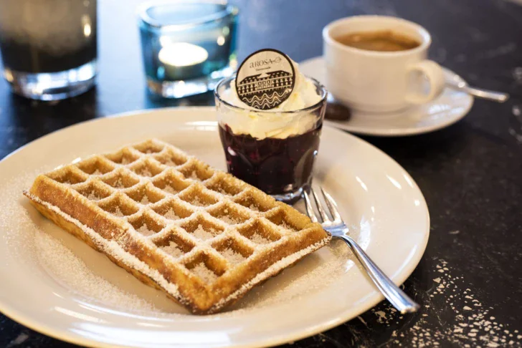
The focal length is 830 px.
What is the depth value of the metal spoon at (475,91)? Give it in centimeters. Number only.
63.7
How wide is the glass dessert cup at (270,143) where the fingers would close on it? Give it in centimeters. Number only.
7.4
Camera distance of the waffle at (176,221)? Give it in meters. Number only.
0.478
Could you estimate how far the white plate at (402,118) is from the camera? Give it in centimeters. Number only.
62.4
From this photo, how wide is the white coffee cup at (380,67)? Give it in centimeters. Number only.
9.2
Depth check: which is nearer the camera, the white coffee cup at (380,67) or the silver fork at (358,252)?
silver fork
